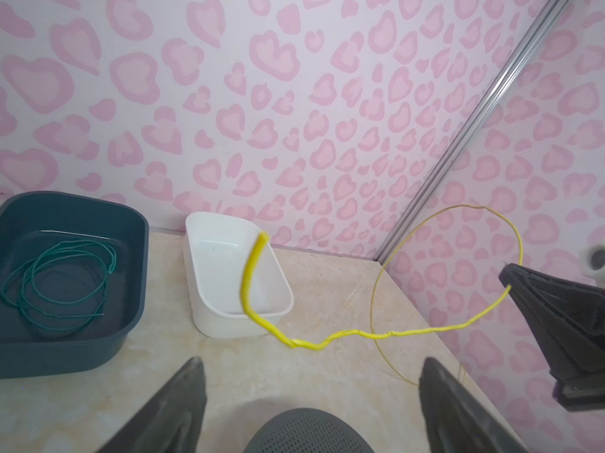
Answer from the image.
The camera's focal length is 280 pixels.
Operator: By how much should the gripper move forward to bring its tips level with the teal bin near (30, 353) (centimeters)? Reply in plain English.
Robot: Along the tool axis, the teal bin near (30, 353) sits beyond the tool tip by 11.8 centimeters.
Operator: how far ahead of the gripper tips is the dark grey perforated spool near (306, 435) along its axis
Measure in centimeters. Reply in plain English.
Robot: Counting only the direction the gripper points, the dark grey perforated spool near (306, 435) is ahead of the jaw tips by 11.2 centimeters.
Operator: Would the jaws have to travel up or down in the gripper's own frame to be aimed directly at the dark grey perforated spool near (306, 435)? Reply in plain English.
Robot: In the tool frame, pointing straight at the dark grey perforated spool near (306, 435) requires the gripper to move down.
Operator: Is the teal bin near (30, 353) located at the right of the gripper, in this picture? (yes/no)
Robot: No.
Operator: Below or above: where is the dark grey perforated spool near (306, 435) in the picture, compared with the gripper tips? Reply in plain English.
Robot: In the picture, the dark grey perforated spool near (306, 435) is below the gripper tips.
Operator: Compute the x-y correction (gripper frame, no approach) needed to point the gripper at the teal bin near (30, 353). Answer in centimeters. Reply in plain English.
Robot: The alignment correction needed for the teal bin near (30, 353) in the end effector's frame is 25.6 centimeters left and 13.5 centimeters down.
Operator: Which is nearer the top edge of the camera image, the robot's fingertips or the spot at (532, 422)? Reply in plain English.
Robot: The robot's fingertips are closer to the top edge than the spot at (532, 422).
